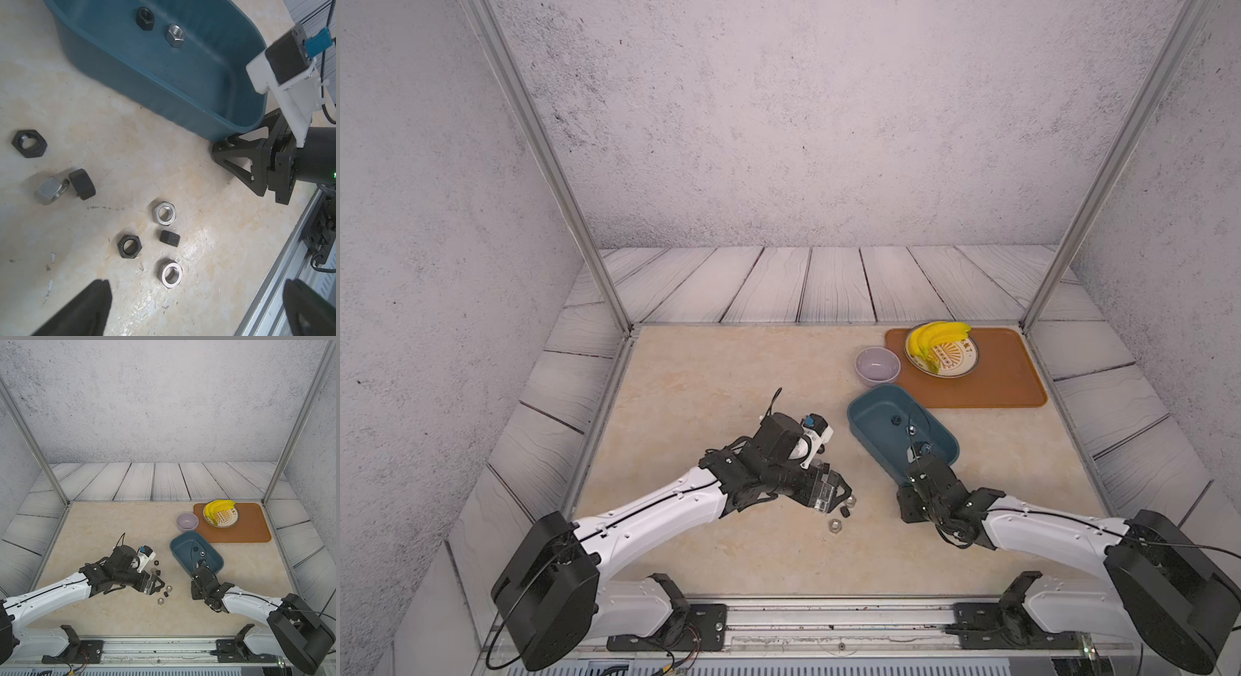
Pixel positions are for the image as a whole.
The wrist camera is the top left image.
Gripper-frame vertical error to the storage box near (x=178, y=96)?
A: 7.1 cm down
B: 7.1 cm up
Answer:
B
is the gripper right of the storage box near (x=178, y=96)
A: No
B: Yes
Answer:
B
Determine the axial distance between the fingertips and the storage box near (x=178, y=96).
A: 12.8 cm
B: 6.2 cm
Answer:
A
